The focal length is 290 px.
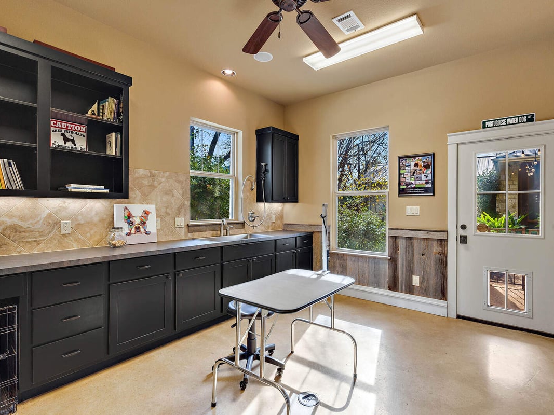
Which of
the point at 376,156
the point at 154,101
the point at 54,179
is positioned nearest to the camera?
the point at 54,179

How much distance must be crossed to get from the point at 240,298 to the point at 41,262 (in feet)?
4.54

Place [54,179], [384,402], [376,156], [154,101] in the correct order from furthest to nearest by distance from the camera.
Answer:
1. [376,156]
2. [154,101]
3. [54,179]
4. [384,402]

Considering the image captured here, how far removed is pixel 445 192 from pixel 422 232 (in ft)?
1.83

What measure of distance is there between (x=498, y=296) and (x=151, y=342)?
3.60 metres

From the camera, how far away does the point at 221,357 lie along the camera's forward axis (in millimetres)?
2559

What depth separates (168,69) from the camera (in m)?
3.39

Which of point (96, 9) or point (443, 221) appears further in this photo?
point (443, 221)

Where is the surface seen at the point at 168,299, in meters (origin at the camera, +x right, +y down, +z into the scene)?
(-1.00, 0.85, 2.75)

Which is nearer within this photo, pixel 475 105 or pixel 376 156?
pixel 475 105

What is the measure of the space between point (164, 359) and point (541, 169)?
4.04m

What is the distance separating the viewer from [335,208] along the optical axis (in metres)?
4.51

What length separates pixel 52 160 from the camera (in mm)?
2583

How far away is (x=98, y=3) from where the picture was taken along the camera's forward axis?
8.42ft

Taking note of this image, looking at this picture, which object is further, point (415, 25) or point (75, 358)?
point (415, 25)

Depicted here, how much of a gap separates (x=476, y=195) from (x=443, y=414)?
2.42 m

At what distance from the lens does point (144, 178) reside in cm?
318

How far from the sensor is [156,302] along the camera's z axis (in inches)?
105

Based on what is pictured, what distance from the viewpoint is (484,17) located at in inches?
104

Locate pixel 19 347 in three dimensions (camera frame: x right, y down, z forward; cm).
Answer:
(-166, 91, 194)

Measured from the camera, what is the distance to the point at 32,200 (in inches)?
96.9

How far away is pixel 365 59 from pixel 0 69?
11.2 feet

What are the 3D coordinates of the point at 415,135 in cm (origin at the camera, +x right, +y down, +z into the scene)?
(178, -93, 375)
